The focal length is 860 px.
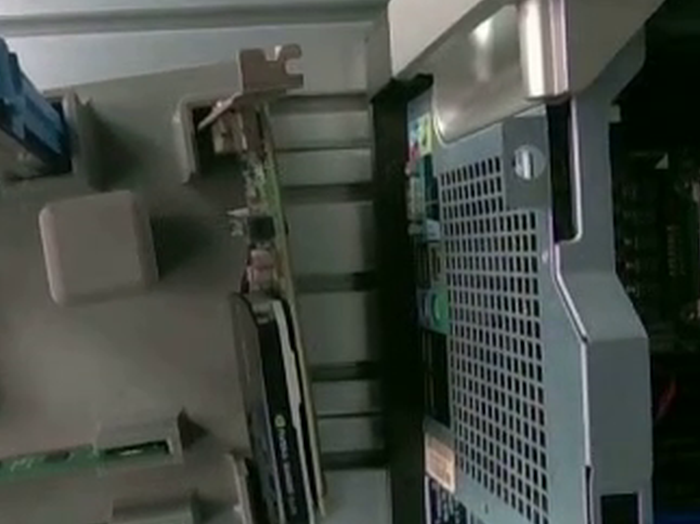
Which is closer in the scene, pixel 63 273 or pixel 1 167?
pixel 63 273

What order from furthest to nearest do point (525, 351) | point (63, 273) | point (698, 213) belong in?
point (698, 213), point (525, 351), point (63, 273)

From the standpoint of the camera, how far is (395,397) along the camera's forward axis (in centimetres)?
38.0

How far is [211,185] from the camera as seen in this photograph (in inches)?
14.48

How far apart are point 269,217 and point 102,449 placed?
125 mm

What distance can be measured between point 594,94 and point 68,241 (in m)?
0.15

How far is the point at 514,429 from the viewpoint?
0.898ft

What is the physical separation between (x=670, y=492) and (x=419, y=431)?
4.42 inches

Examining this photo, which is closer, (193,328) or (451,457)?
(451,457)

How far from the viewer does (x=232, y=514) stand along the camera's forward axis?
0.37 metres

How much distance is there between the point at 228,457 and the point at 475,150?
170mm

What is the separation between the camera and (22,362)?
1.154 feet

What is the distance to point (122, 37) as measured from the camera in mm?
364

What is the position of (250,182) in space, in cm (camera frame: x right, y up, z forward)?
(-3.9, 3.1, 33.0)

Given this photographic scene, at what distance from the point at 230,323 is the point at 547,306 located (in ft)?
0.53

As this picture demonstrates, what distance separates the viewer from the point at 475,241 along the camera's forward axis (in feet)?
0.99

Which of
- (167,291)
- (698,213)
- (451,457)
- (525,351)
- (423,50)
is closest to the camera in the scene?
(525,351)

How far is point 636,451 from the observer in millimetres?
226

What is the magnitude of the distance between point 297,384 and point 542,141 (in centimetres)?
11.9

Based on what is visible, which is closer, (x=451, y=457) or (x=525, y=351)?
(x=525, y=351)

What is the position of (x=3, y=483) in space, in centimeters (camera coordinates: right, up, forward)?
(-14.9, -9.6, 34.8)

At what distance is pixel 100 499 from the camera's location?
0.36 metres

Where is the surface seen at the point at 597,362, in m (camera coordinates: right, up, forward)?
(0.061, -0.025, 0.224)
